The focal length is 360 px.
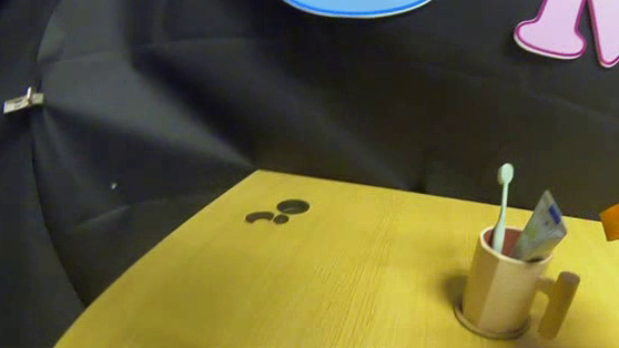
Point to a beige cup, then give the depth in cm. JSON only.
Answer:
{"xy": [499, 289], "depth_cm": 27.1}

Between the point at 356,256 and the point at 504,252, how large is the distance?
0.643 ft

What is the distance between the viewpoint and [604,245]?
44.1 centimetres

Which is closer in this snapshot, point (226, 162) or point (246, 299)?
point (246, 299)

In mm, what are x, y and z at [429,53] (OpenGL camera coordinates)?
(166, 214, -498)

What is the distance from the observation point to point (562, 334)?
269 mm

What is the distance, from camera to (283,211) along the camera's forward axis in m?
0.577

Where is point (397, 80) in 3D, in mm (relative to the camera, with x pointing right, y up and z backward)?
(129, 172, -542)

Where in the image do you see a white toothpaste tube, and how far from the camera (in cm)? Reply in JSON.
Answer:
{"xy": [539, 231], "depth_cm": 23.9}

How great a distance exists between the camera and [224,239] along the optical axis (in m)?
0.490

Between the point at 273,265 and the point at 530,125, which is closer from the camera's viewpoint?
the point at 273,265

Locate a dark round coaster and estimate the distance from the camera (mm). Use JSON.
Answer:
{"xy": [488, 331], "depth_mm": 290}

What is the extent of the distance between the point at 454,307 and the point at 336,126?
0.408 meters

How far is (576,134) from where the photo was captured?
18.59 inches

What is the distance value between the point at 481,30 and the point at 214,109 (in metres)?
0.479

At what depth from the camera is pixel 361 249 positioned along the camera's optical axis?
46.6 centimetres

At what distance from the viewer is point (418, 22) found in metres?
0.476

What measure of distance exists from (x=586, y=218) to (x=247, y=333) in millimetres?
655

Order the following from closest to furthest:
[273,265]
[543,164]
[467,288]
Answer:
[467,288] < [273,265] < [543,164]

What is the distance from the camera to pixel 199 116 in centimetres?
66.2

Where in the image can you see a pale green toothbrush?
(504, 180)

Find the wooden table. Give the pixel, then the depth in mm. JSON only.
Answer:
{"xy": [253, 335], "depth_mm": 315}
